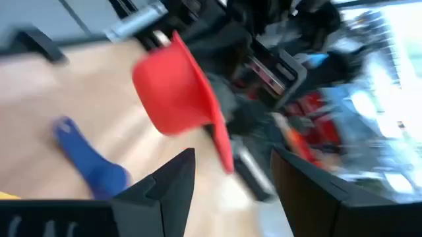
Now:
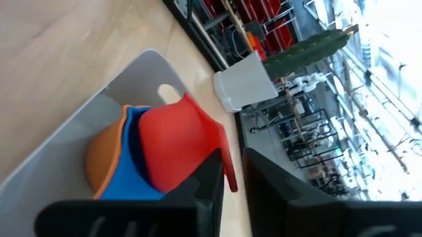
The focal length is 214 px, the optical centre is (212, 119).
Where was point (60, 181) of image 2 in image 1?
out of view
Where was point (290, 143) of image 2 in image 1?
out of view
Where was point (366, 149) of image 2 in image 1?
out of view
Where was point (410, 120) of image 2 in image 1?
out of view
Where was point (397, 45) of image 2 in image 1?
out of view
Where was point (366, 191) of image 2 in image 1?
out of view
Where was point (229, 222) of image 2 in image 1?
out of view
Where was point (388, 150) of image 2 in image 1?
out of view
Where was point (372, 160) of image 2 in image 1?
out of view
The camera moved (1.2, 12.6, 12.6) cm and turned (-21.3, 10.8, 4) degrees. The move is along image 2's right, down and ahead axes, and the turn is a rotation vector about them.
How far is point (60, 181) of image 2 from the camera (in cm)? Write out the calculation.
Match in image 1: out of view, so can't triangulate
Depth by eye ≈ 15.9 cm
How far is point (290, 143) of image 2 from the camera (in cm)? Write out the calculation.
Match in image 1: out of view, so can't triangulate
Depth by eye ≈ 426.3 cm
